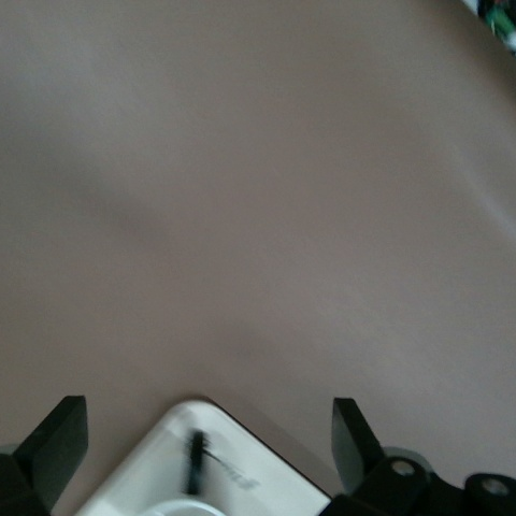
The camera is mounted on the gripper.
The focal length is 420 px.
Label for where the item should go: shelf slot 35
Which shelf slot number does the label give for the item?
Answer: The label gives shelf slot 35.
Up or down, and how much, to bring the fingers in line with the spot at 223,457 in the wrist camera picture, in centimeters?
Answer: 15.3 down
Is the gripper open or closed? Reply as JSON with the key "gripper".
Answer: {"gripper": "open"}
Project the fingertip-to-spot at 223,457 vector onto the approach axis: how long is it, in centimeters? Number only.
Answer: 23.5
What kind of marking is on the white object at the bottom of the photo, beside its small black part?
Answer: Small, blurry dark markings
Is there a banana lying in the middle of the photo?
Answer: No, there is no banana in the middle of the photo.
